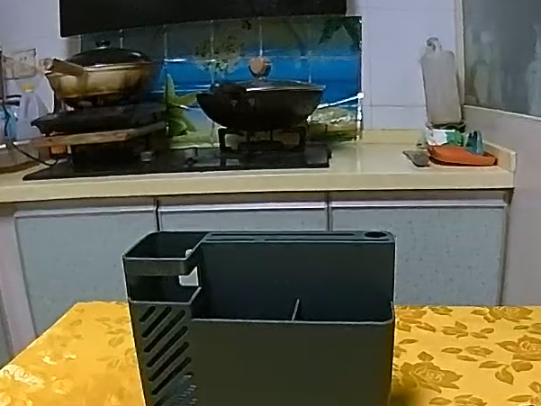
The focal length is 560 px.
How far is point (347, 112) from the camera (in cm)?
160.5
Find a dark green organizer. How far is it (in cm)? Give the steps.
Pixel: (261, 338)
Endpoints: (134, 338), (392, 338)
Apparent span = 392 − 134 = 258 px
Real span ≈ 20.5 cm
Distance = focal length × real span ÷ apparent span = 560 × 20.5 ÷ 258 = 44.5 cm
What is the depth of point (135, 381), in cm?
55.7
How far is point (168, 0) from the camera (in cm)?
142.4
